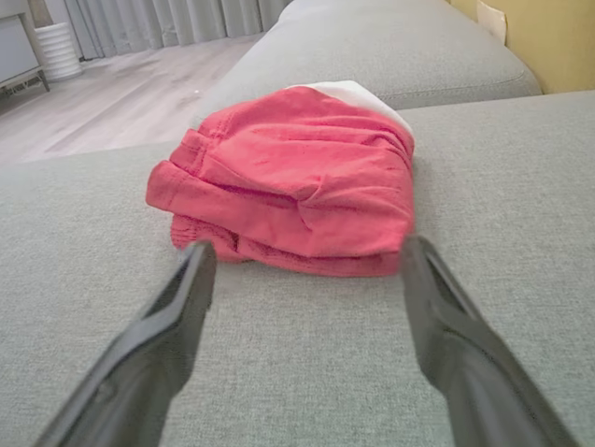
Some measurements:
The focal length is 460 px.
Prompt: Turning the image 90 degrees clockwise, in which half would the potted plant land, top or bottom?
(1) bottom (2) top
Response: 2

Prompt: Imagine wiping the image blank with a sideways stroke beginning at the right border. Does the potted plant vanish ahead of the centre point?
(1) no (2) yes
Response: 1

